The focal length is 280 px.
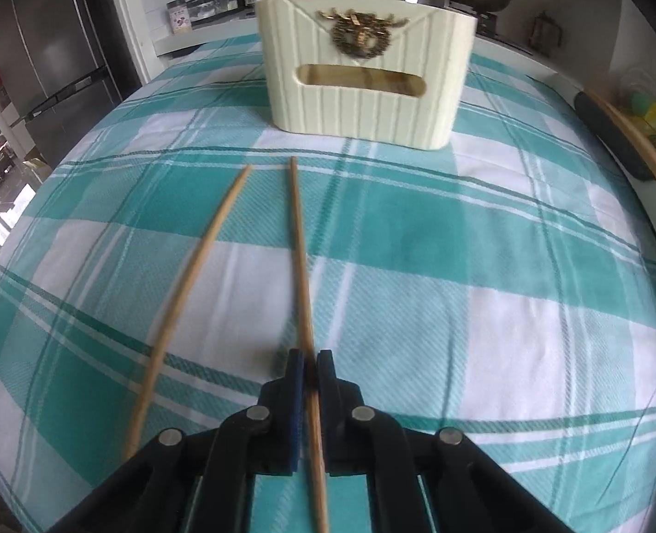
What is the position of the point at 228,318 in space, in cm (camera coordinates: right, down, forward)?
(-5.1, 2.7, 13.9)

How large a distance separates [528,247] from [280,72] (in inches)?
8.82

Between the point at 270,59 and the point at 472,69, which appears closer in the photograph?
the point at 270,59

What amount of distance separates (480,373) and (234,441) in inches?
4.74

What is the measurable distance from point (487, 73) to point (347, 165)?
440 millimetres

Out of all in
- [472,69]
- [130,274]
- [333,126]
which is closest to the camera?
[130,274]

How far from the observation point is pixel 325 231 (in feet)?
0.556

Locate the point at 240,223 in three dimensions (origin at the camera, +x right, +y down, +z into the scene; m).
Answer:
(-0.055, -0.028, 0.174)

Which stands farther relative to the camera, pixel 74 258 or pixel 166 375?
pixel 74 258

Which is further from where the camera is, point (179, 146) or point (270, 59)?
point (179, 146)

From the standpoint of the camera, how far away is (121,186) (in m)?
0.206

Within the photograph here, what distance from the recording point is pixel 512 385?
0.118 metres

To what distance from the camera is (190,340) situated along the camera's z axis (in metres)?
0.132

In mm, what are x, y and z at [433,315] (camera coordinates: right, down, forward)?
(56, 25, 141)

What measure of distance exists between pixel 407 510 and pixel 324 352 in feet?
0.266

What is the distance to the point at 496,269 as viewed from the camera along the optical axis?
0.155 metres

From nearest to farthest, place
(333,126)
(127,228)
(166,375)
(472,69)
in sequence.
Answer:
(166,375) → (127,228) → (333,126) → (472,69)

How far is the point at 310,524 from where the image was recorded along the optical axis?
0.085 metres

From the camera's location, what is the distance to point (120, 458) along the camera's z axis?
93mm

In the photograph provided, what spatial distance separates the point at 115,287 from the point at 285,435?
156 millimetres

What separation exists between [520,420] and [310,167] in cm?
21.3

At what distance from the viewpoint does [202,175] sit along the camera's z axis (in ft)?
0.666

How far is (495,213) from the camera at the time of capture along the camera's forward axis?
0.181m
